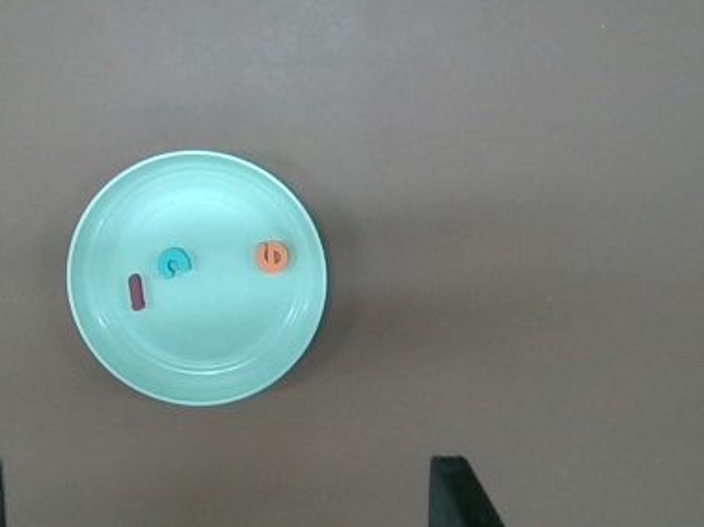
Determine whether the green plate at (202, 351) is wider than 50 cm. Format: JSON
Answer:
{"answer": false}
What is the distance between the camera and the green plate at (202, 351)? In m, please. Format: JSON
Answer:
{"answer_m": 0.576}
